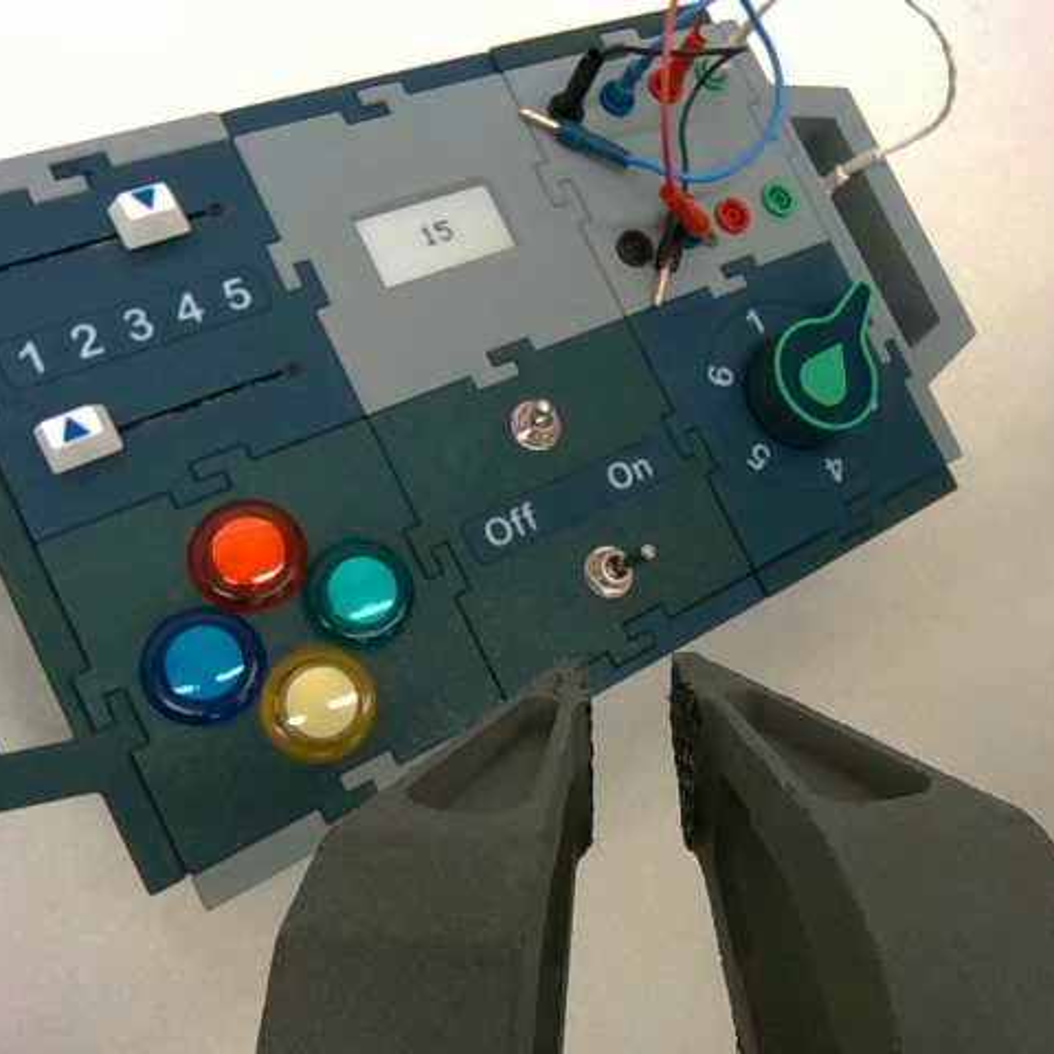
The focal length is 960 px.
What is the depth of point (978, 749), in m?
0.451
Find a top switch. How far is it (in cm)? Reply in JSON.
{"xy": [148, 214], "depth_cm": 27.6}
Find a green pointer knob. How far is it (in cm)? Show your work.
Pixel: (813, 385)
Edges: (758, 420), (868, 347)
Span in the image = √((868 − 758)² + (420 − 347)²) = 132 px
True span ≈ 4.9 cm
Depth = focal length × true span ÷ span in the image = 960 × 4.9 ÷ 132 = 35.6 cm
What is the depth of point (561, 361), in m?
0.323
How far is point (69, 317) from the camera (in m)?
0.273
